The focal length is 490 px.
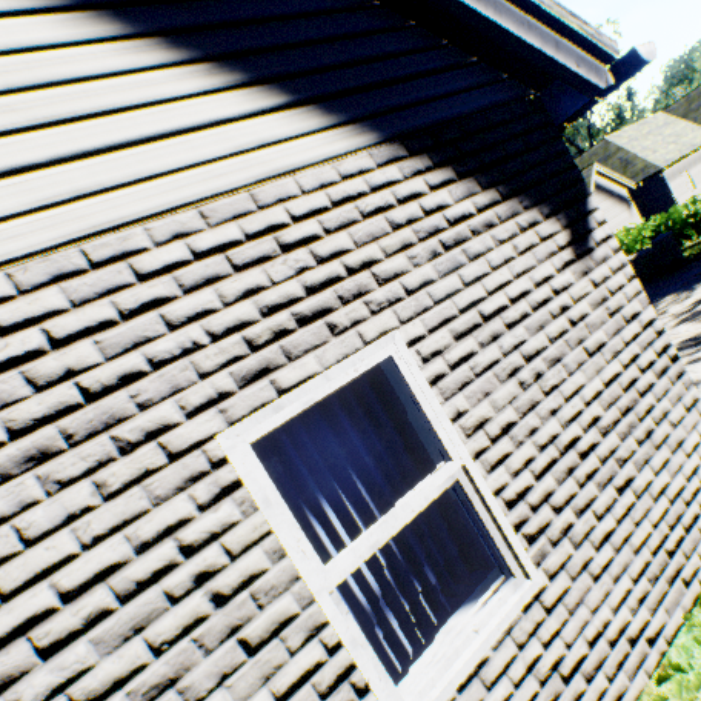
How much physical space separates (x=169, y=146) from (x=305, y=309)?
933mm

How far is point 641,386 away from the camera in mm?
3255

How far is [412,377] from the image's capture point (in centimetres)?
254

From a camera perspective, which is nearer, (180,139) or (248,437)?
(248,437)

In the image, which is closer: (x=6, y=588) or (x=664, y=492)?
(x=6, y=588)

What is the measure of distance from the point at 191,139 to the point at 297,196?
1.73 feet

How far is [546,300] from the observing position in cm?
306

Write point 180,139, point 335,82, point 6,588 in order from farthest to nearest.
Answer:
point 335,82 > point 180,139 > point 6,588

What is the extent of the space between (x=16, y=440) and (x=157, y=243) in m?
0.92

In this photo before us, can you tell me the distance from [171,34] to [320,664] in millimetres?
2923

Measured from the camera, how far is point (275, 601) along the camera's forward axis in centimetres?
205

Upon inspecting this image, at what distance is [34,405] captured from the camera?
190 cm

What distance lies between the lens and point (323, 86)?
8.99 ft

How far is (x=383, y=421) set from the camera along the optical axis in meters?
2.78

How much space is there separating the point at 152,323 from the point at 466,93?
8.09ft

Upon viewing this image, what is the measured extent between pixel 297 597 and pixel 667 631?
2.44 m

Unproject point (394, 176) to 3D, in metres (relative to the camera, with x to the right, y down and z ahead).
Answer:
(0.26, -0.99, 2.80)

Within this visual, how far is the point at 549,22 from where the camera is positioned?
2973 millimetres

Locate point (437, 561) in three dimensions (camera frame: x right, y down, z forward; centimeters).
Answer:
(51, 122, 278)

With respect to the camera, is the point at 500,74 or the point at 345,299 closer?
the point at 345,299

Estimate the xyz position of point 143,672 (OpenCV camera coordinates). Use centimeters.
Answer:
(-73, 116, 184)

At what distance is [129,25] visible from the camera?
7.81ft

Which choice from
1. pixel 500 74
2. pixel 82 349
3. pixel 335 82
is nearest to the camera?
pixel 82 349
